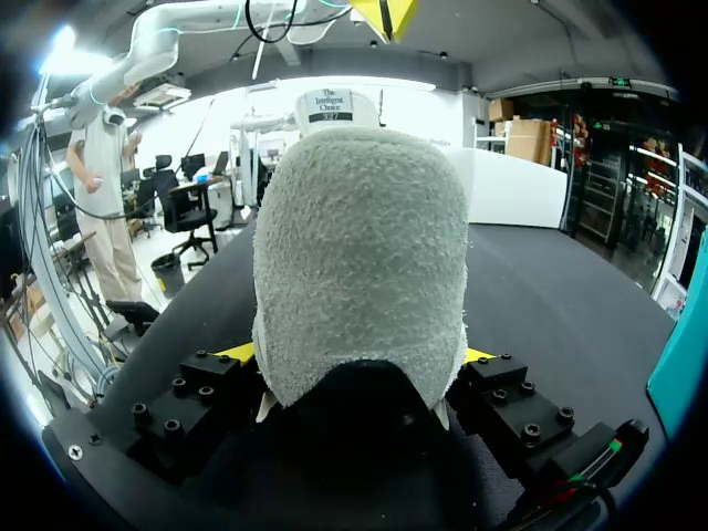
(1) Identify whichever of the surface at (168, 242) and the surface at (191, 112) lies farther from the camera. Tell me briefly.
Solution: the surface at (191, 112)
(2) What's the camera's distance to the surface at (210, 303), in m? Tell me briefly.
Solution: Roughly 0.18 m.
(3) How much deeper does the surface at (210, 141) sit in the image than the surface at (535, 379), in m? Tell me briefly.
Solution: Around 3.63 m deeper.
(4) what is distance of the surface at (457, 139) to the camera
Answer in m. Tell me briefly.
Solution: Approximately 4.14 m.
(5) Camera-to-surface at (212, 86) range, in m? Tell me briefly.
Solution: That's 3.18 m.
